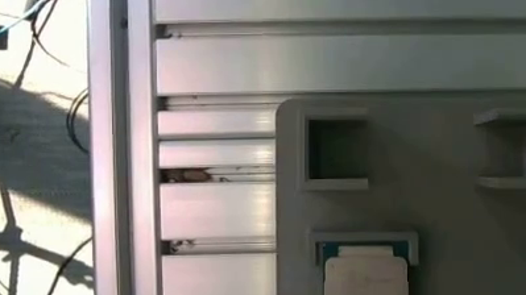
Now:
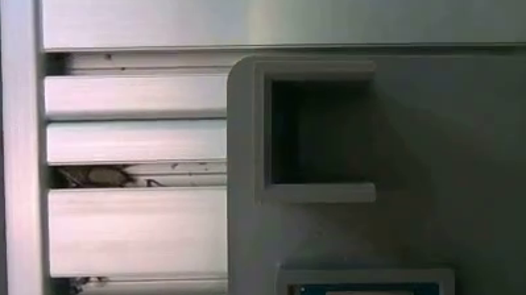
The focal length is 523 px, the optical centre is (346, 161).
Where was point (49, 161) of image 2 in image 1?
[160, 165]
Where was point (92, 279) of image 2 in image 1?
[185, 242]
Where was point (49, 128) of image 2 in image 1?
[160, 144]
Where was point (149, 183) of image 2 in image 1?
[221, 180]
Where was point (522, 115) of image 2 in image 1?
[462, 135]
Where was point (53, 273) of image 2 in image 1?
[163, 237]
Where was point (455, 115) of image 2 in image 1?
[419, 135]
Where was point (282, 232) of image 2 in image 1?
[310, 210]
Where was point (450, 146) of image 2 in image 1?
[416, 155]
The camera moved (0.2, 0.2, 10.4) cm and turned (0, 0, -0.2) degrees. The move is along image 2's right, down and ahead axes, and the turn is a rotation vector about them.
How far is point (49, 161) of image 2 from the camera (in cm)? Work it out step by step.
In image 1: (160, 165)
Lens distortion: small
With the camera's turn undone = (160, 165) rotated by (0, 0, 0.2) degrees = (160, 164)
Disparity in x = 160 − 49 = 111 px
Pixels from centre = 160 − 346 = -186 px
Depth = (focal length × move right − pixels from centre × move ahead) / disparity = (523 × 0.2 − (-186) × 10.4) / 111 = (104.6 − (-1934.4)) / 111 = 2039 / 111 = 18.4 cm
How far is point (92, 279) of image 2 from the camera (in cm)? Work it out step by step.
In image 1: (185, 242)
Lens distortion: small
With the camera's turn undone = (185, 242) rotated by (0, 0, 0.2) degrees = (185, 241)
Disparity in x = 185 − 92 = 93 px
Pixels from centre = 185 − 346 = -161 px
Depth = (focal length × move right − pixels from centre × move ahead) / disparity = (523 × 0.2 − (-161) × 10.4) / 93 = (104.6 − (-1674.4)) / 93 = 1779 / 93 = 19.1 cm
